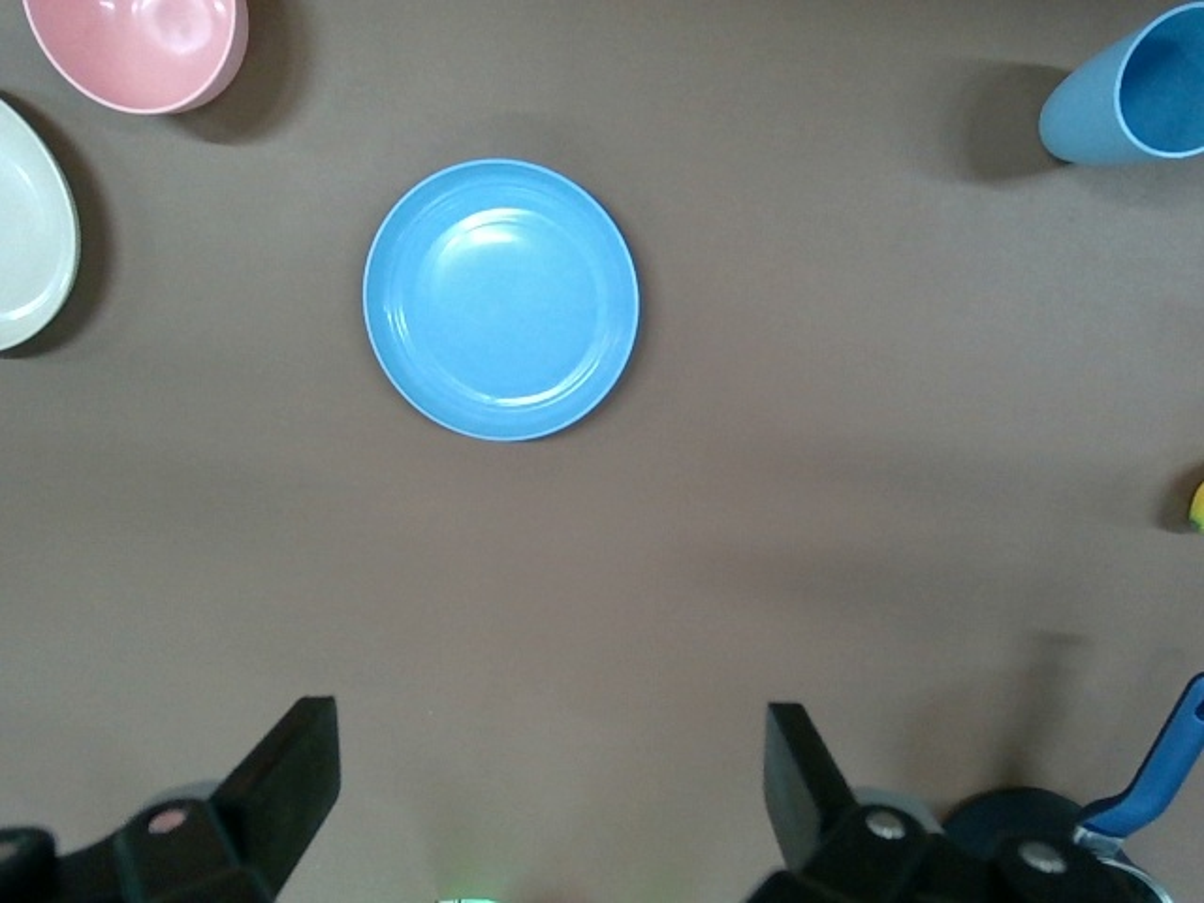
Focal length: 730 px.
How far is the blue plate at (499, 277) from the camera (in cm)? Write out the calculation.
Real size ≈ 19.8 cm
Edges: (500, 160), (500, 439)
Size in the image = 439 − 160 = 279 px
Depth = focal length × real size ÷ size in the image = 730 × 19.8 ÷ 279 = 51.8 cm
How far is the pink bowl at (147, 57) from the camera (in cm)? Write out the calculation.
Real size ≈ 12.0 cm
Edges: (47, 57), (241, 57)
Size in the image = 241 − 47 = 194 px
Depth = focal length × real size ÷ size in the image = 730 × 12.0 ÷ 194 = 45.2 cm
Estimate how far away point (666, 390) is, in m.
0.55
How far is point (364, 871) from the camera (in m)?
0.67
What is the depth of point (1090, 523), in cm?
56.5
